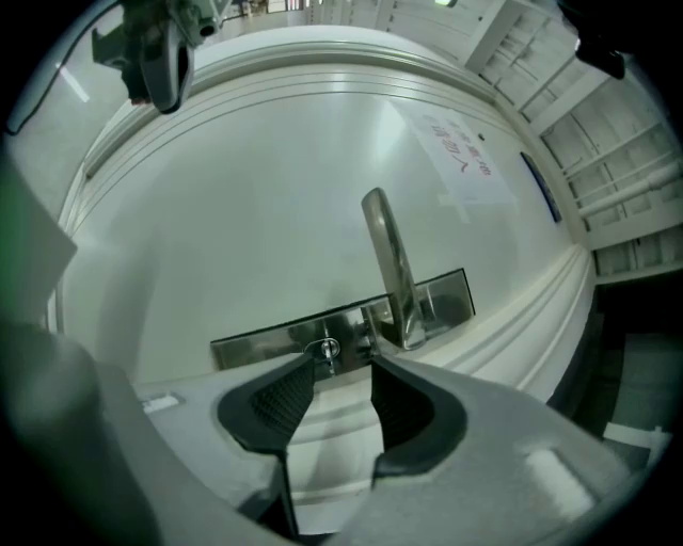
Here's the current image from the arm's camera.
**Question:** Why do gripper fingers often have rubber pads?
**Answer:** Rubber pads add friction so that objects are less likely to slip.

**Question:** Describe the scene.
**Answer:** A gripper with black ridged pads is held in front of a white door with a shiny metal lever handle and backplate. A paper with red writing is stuck on the door, and white beams and panels are visible beyond it. The view is curved by a wide-angle lens.

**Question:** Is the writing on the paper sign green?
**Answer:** No, the writing on the paper is red.

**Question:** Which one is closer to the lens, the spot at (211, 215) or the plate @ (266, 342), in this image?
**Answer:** The plate @ (266, 342)

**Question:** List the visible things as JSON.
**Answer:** ["door", "lever handle", "metal backplate", "paper sign", "gripper jaws", "blue strip"]

